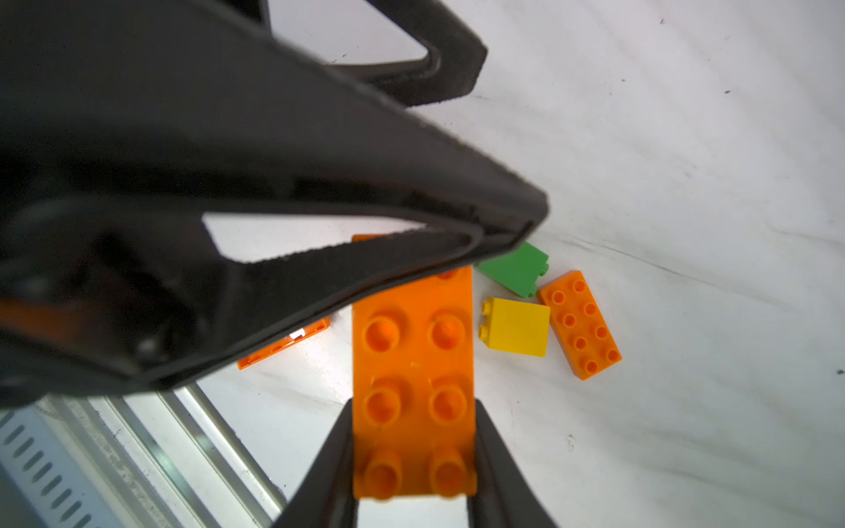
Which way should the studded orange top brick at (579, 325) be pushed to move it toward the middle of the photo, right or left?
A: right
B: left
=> B
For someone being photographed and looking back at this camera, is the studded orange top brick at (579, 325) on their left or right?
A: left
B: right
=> A
